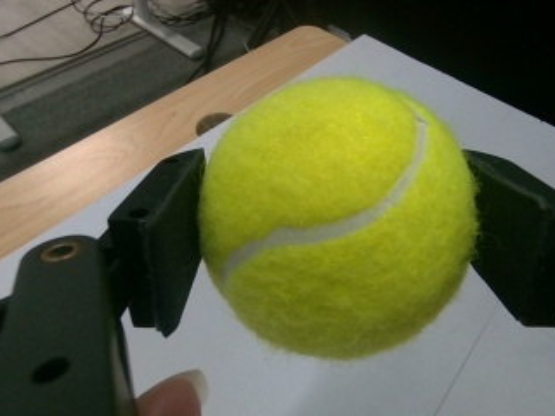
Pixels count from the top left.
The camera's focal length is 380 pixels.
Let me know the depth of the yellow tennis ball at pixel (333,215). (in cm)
Around 7.5 cm.
